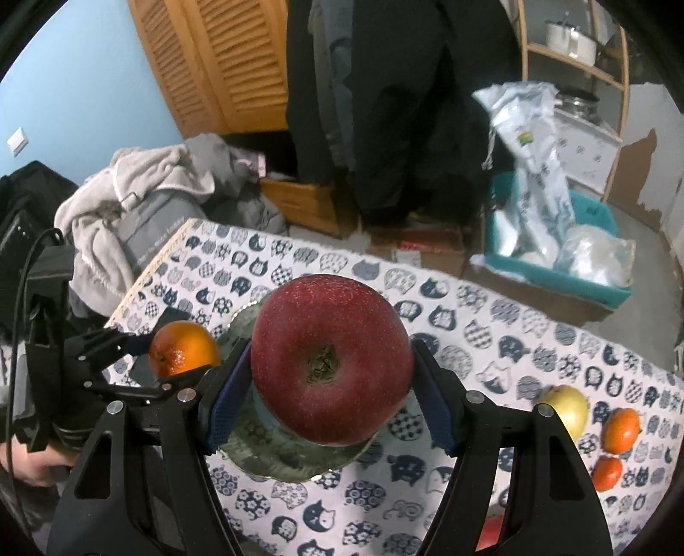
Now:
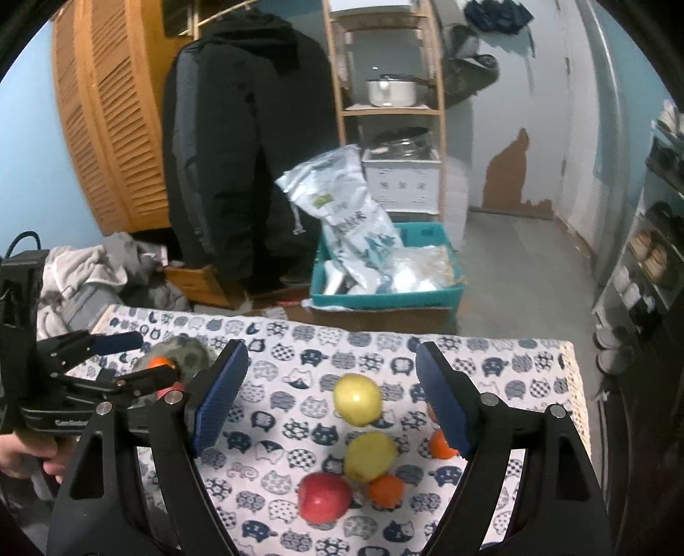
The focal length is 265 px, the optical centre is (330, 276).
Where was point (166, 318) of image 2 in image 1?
[280, 247]
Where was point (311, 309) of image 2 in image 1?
[484, 270]
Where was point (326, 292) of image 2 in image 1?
[502, 251]
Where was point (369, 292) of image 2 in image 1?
[549, 266]
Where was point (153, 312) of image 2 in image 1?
[257, 236]
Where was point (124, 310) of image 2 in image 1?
[209, 227]
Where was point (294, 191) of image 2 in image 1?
[496, 114]
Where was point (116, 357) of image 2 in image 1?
[192, 294]
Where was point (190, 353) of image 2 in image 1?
hidden
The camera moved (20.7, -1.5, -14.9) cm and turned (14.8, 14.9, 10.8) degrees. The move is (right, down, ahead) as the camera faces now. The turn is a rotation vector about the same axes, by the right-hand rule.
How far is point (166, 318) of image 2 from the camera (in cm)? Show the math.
Same point in image 1: (280, 247)
Lens distortion: too large to triangulate
Estimated depth ≈ 55.0 cm
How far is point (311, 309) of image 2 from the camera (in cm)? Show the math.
Same point in image 1: (484, 270)
Lens distortion: too large to triangulate
Estimated depth ≈ 62.1 cm
